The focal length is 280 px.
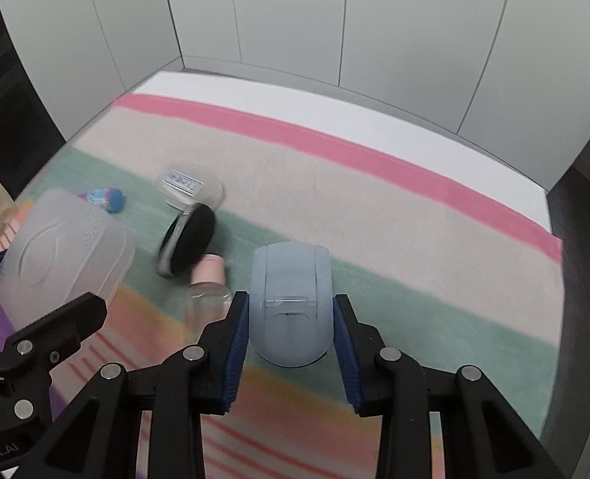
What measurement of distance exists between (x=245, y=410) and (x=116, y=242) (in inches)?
4.42

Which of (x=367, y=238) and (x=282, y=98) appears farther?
(x=282, y=98)

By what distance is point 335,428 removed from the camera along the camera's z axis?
13.0cm

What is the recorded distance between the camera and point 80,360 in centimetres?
14.1

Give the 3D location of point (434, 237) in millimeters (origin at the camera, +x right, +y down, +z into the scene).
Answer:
(103, -1, 188)

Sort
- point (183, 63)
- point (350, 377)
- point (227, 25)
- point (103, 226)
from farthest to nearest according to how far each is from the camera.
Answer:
point (183, 63) > point (227, 25) > point (103, 226) > point (350, 377)

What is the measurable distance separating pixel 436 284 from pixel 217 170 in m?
0.19

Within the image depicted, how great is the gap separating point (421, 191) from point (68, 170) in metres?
0.36

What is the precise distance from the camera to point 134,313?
0.16 metres

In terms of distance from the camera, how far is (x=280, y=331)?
4.50 inches

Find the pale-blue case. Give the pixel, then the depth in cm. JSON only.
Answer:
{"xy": [290, 306], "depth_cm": 11.5}

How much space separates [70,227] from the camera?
0.10 meters

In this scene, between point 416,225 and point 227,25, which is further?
point 227,25

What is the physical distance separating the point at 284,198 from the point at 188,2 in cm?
128.4

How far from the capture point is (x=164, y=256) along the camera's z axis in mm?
154

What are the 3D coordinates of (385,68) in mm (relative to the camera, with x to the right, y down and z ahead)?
(302, -559, 759)

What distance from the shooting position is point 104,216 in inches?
4.12

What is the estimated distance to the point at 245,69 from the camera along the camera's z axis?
1.06 meters
